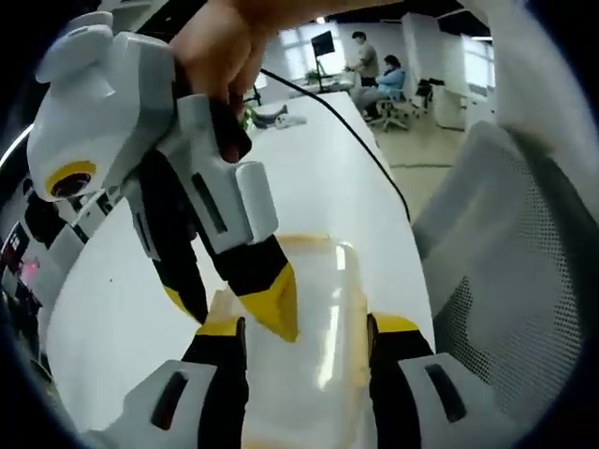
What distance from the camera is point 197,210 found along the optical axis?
7.2 cm

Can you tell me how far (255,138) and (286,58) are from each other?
4801 millimetres

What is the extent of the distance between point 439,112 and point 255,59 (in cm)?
384.1

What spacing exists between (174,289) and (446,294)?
279mm

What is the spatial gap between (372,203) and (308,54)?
5.218 m

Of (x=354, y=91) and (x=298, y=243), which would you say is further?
(x=354, y=91)

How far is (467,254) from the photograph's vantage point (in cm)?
16.9

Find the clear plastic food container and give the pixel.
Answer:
[304,345]

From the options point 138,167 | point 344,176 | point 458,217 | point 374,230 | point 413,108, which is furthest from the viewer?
point 413,108

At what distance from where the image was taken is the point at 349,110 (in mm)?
802

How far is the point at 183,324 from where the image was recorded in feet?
0.658

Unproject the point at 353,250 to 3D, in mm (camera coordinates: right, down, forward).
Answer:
(61, 31, 242)

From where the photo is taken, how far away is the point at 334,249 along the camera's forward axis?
0.802ft

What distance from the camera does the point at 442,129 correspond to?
2614 mm

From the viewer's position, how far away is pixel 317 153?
0.477 meters

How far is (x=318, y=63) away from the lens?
2.242 m

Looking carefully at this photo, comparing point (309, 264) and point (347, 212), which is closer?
point (309, 264)

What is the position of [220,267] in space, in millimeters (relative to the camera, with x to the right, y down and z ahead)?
(-38, 19, 83)
